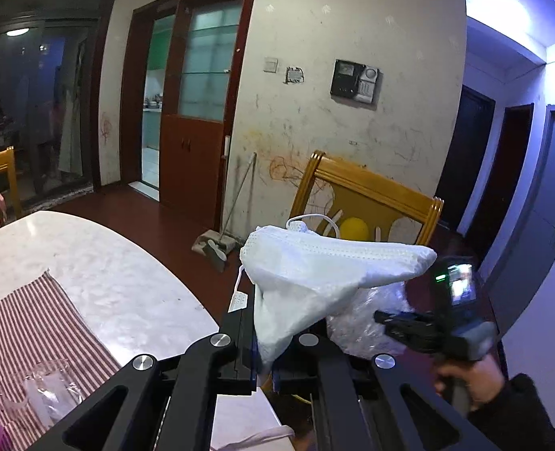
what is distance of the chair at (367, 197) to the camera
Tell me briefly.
In camera coordinates, the chair at (367, 197) has a depth of 0.63 m.
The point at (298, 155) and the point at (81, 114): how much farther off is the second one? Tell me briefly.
The range offset of the point at (81, 114) beyond the point at (298, 155) is 0.36 m.
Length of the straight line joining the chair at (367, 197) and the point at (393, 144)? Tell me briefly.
distance from the chair at (367, 197) to the point at (393, 144) is roughly 0.78 m
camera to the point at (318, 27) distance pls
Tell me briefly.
From the lens, the point at (318, 27) is about 1.09 m away.
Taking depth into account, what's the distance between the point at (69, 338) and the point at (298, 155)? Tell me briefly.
The point at (69, 338) and the point at (298, 155) are 1.44 m apart.
